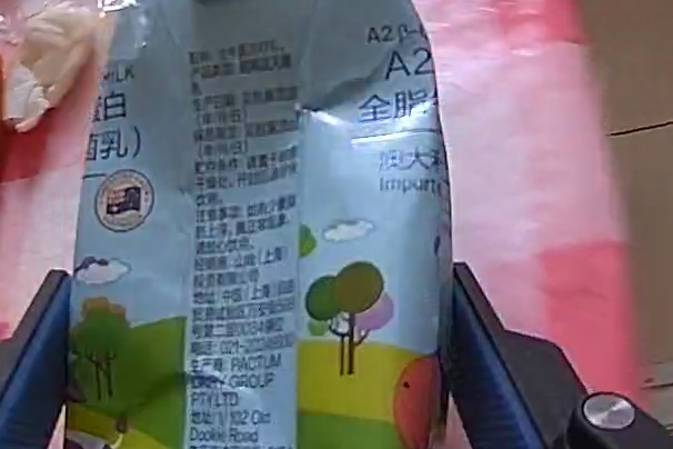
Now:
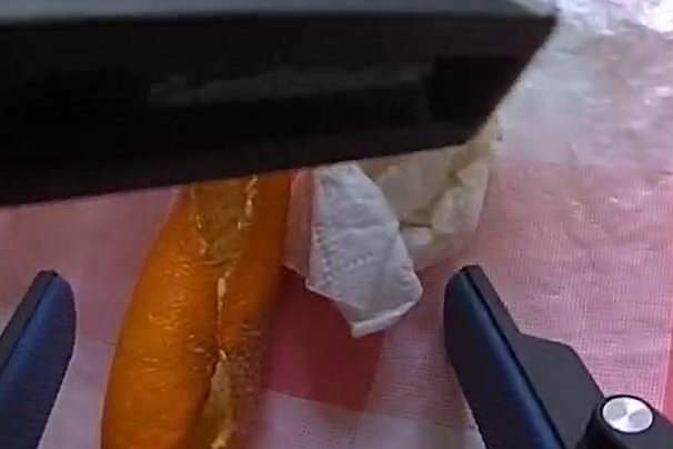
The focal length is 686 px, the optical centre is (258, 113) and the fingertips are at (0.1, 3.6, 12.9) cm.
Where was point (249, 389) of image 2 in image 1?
out of view
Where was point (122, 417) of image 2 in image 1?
out of view
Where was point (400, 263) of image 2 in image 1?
[36, 96]
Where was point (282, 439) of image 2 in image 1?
[9, 200]
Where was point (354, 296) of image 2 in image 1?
[16, 113]
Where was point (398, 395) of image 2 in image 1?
[52, 161]
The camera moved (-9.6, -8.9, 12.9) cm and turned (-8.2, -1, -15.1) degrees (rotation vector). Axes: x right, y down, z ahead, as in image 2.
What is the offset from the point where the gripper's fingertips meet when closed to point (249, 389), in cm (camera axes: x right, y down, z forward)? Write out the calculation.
In image 1: out of view, so can't triangulate
Depth by eye ≈ 12.0 cm
Right of the camera ≈ -0.2 cm
Down from the camera ≈ 5.1 cm
Offset = (right, down, depth) - fingertips = (-0.2, 5.1, 12.0) - (0.1, 3.6, 12.9) = (-0.3, 1.5, -0.9) cm
Would the fingertips close on that exact spot? maybe
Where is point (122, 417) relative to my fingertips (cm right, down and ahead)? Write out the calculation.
In image 1: out of view, so can't triangulate
Depth by eye ≈ 11.0 cm
Right of the camera ≈ -2.4 cm
Down from the camera ≈ 5.3 cm
Offset = (right, down, depth) - fingertips = (-2.4, 5.3, 11.0) - (0.1, 3.6, 12.9) = (-2.5, 1.7, -1.9) cm
Would the fingertips close on that exact spot? maybe
